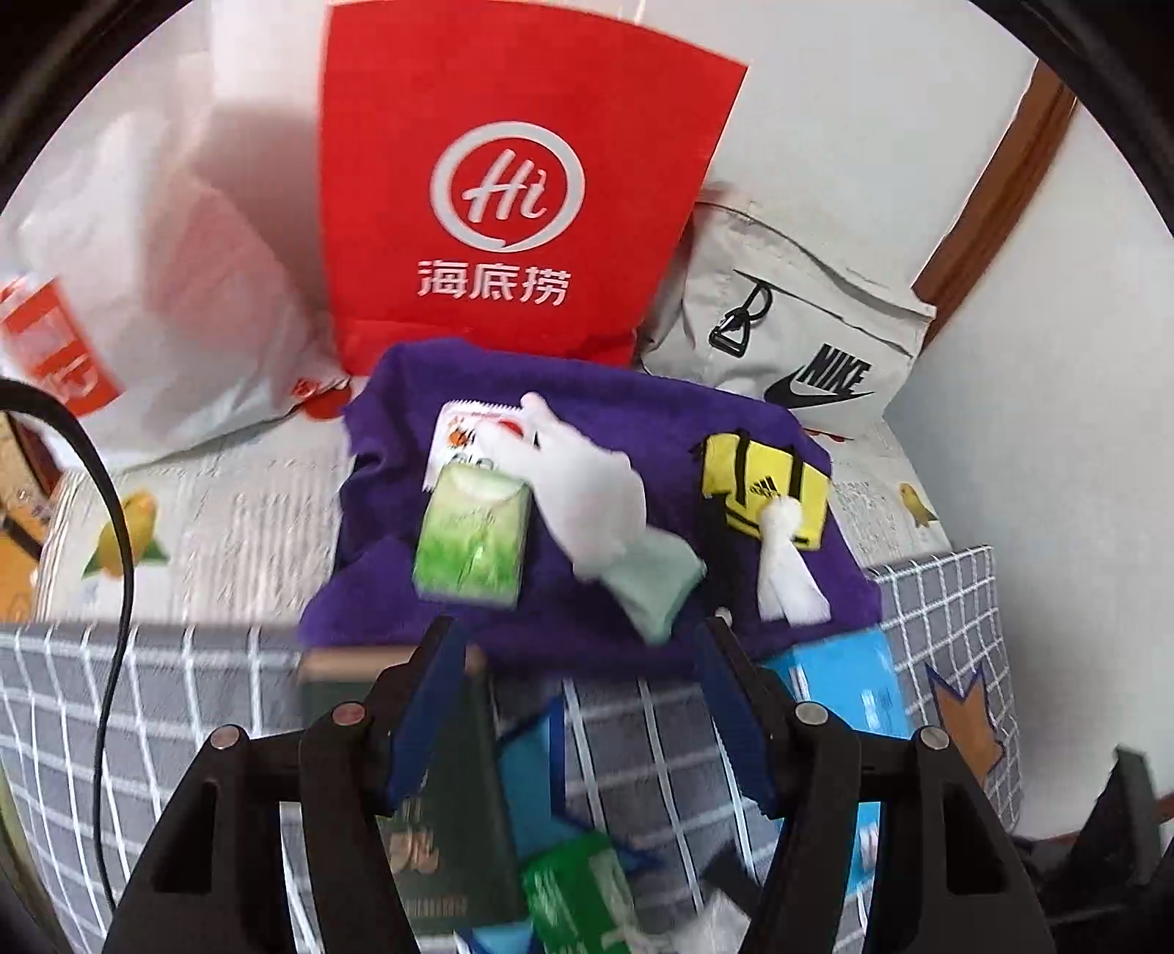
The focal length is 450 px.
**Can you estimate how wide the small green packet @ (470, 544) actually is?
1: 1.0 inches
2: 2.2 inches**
2

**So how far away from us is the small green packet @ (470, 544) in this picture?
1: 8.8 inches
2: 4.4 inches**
1

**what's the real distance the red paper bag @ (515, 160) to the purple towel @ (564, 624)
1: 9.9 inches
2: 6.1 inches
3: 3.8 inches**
1

